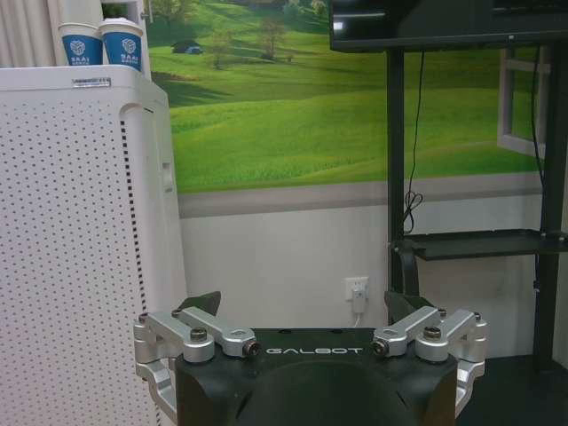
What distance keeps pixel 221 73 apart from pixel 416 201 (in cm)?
80.1

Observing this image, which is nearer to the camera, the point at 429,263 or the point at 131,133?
the point at 131,133

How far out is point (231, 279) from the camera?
125.0 cm

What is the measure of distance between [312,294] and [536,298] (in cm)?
78.4

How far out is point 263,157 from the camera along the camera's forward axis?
1187 mm

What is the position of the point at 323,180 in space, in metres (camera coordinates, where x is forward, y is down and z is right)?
(1.213, -0.133, 0.133)

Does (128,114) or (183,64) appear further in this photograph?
(183,64)

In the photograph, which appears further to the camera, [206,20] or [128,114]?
[206,20]

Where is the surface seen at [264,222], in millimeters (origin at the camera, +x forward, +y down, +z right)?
(1224, 11, -73)

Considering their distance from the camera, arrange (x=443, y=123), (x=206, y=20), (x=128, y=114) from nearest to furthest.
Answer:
1. (x=128, y=114)
2. (x=206, y=20)
3. (x=443, y=123)

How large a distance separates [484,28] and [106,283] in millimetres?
1122

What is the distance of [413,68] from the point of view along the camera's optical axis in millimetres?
1171

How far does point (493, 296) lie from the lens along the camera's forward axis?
133.2 cm

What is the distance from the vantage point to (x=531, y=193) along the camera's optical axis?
4.175 ft

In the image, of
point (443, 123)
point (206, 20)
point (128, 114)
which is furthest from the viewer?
point (443, 123)

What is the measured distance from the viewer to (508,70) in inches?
47.00

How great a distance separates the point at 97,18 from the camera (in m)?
1.01

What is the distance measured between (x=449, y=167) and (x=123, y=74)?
1063 mm

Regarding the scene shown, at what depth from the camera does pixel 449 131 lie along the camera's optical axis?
1214 millimetres

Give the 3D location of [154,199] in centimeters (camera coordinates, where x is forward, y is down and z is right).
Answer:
(76.2, -4.4, -28.4)

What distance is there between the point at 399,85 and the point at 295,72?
335 mm

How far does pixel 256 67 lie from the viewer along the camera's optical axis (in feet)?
3.73

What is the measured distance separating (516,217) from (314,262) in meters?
0.77
